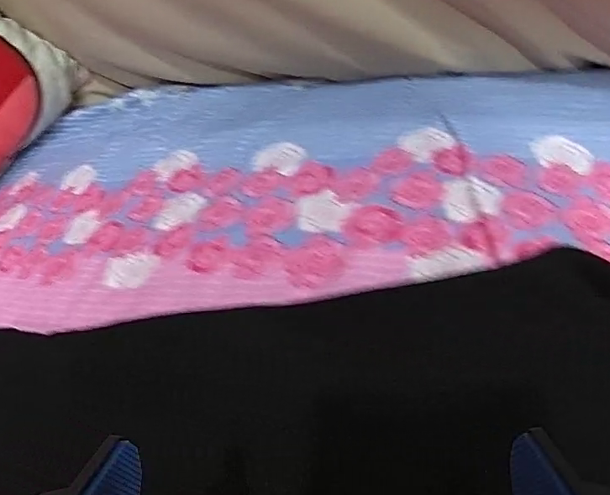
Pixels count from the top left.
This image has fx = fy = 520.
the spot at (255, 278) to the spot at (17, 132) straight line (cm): 34.5
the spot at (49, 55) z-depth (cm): 46.6
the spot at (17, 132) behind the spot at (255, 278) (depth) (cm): 17.3
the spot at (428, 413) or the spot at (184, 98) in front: spot at (428, 413)
